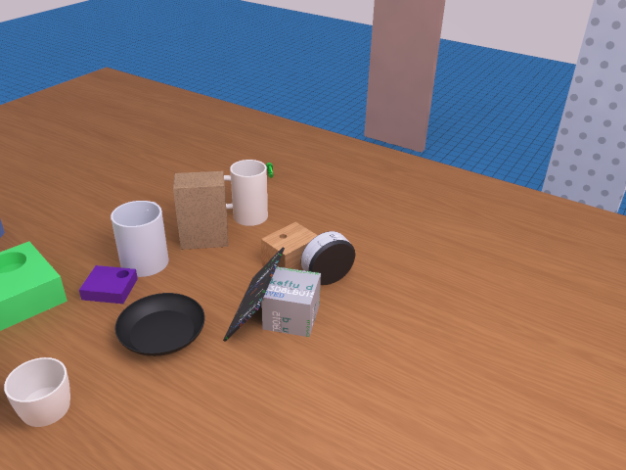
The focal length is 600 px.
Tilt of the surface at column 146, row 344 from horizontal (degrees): 0
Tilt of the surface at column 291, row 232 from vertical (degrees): 89
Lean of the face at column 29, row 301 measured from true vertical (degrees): 0
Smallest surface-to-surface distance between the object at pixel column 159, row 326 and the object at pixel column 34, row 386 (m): 0.085
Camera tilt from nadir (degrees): 55
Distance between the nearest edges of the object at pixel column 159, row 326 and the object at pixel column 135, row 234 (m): 0.078
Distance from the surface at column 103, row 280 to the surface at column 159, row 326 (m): 0.134
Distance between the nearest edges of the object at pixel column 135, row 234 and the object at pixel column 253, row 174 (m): 0.103
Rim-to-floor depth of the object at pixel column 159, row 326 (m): 0.020
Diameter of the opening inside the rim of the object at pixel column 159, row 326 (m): 0.123
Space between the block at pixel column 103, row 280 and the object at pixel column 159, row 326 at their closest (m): 0.033
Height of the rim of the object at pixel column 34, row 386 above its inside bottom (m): 0.047
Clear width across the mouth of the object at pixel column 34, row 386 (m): 0.066
